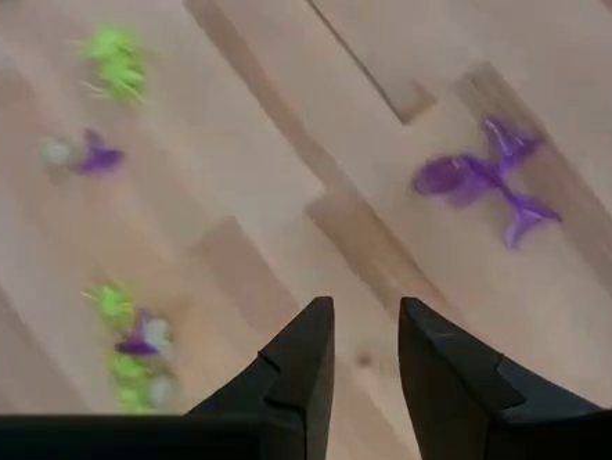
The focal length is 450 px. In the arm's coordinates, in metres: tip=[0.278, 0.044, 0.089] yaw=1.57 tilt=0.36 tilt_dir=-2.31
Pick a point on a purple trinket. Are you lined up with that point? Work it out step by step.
Purple trinket: pixel (488, 178)
Spot straight below the gripper: (412, 263)
Error right in the picture ≈ 0.030 m
Error up in the picture ≈ 0.037 m
Picture right, in the arm's axes = (cos(yaw), sin(yaw)) = (cos(1.57), sin(1.57)) = (0.001, 1.000)
Picture up, in the arm's axes = (-sin(yaw), cos(yaw)) = (-1.000, 0.001)
Move = error right × picture right + error up × picture up = 0.030 × (0.001, 1.000) + 0.037 × (-1.000, 0.001) = (-0.037, 0.030) m
Target = tip + move = (0.278, 0.044) + (-0.037, 0.030) = (0.241, 0.074) m
Length of the move = √((-0.037)² + 0.030²) = 0.048 m
Lined up (within 0.02 m)? 0.048 ≥ 0.02, so no
